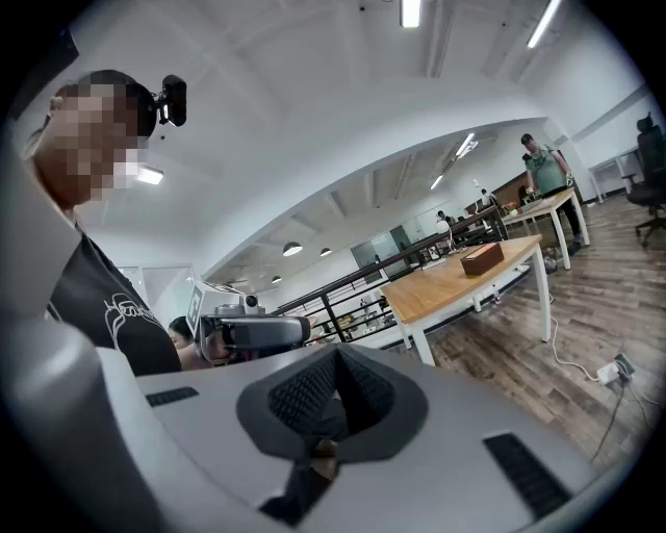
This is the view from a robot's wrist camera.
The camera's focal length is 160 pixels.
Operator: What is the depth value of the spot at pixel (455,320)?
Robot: I'd estimate 60.9in.
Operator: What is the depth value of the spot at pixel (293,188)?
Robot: I'd estimate 80.5in.
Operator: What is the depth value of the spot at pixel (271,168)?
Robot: I'd estimate 82.7in.
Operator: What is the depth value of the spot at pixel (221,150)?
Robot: I'd estimate 74.6in.
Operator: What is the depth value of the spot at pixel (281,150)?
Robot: I'd estimate 80.3in.
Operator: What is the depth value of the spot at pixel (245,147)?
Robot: I'd estimate 81.1in.
